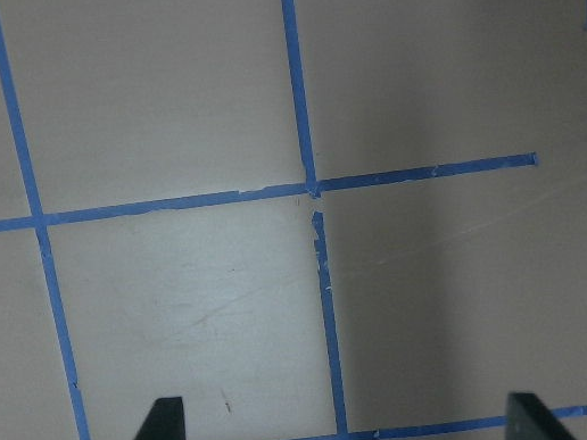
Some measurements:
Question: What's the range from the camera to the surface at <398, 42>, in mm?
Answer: In this image, the depth of the surface at <398, 42> is roughly 427 millimetres.

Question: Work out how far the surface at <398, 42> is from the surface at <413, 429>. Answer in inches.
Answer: The Euclidean distance from the surface at <398, 42> to the surface at <413, 429> measures 14 inches.

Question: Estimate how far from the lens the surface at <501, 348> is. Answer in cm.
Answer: The camera is separated from the surface at <501, 348> by 47 centimetres.

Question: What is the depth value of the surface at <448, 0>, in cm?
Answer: Measured from the camera, the surface at <448, 0> is 42 centimetres away.

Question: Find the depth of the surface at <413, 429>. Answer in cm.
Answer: The distance from the camera to the surface at <413, 429> is 49 centimetres.

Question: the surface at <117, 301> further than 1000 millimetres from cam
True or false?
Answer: False

